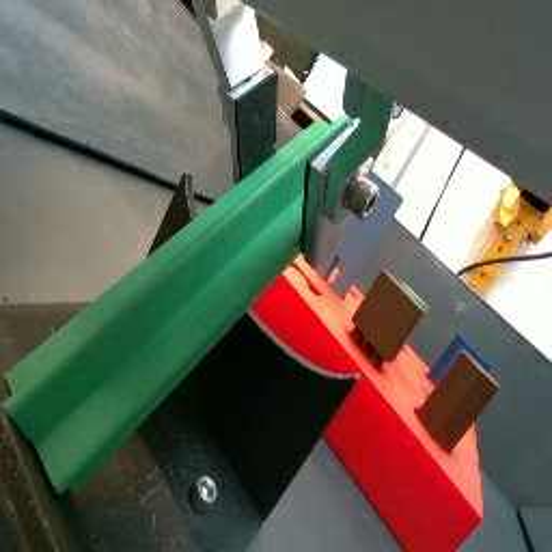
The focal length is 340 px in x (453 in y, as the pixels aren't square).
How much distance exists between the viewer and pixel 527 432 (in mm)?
455

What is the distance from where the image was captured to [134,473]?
0.424 feet

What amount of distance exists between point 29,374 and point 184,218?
0.095m

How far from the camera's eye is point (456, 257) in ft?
1.922

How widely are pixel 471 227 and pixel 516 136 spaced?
618mm

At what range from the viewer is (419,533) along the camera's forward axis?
0.718 feet

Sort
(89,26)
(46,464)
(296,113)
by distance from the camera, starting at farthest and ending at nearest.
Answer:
(296,113) > (89,26) > (46,464)

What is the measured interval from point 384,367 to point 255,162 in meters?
0.199

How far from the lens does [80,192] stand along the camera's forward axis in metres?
0.265

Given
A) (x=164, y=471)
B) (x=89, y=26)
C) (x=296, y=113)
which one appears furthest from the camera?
(x=296, y=113)

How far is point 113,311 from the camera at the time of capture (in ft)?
0.354

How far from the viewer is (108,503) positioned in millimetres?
116

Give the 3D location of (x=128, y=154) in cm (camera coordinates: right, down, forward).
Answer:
(-15.0, -9.7, 35.5)

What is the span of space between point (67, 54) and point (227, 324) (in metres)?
0.302

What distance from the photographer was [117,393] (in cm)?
11.0

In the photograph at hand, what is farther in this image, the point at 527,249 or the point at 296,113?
the point at 296,113

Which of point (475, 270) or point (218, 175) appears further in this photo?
point (475, 270)

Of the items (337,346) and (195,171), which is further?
(195,171)

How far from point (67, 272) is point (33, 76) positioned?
16.8cm

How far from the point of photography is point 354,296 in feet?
1.400

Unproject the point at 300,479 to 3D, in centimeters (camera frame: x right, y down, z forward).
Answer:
(1.9, 9.3, 20.4)

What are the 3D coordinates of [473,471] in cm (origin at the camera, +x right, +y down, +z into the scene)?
(15.4, 11.1, 25.2)

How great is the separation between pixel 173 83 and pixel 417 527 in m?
0.439
